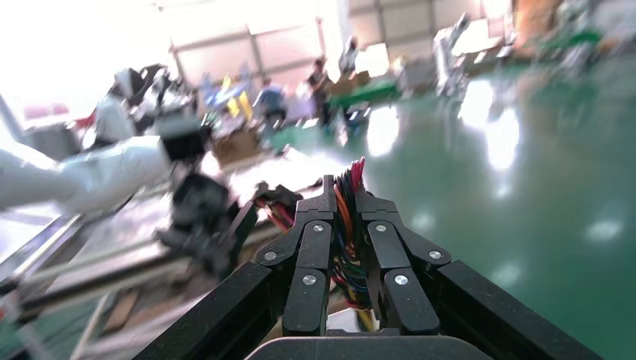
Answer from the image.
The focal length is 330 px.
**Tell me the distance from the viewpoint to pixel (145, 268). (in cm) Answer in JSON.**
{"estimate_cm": 106.9}

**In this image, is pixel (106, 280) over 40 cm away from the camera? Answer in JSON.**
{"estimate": true}

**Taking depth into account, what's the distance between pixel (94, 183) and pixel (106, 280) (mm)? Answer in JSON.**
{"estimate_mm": 680}

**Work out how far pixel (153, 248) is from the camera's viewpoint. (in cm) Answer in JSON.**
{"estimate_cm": 111.8}

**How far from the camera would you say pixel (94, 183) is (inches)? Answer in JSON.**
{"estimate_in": 20.7}

